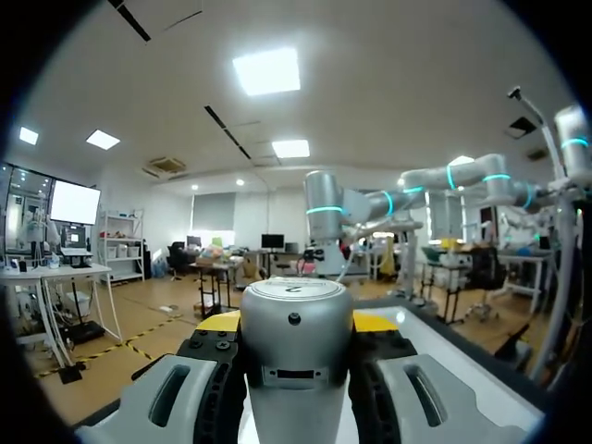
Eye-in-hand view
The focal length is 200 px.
(1) is the silver cylindrical probe at pixel (293, 342) behind the spot at pixel (140, 298) depth-wise
True or false?
Solution: false
(2) Which one is deeper in the image, the spot at pixel (187, 250) or the spot at pixel (411, 114)?
Solution: the spot at pixel (187, 250)
(3) The spot at pixel (169, 91) or the spot at pixel (412, 129): which one is farther away from the camera?
Solution: the spot at pixel (412, 129)
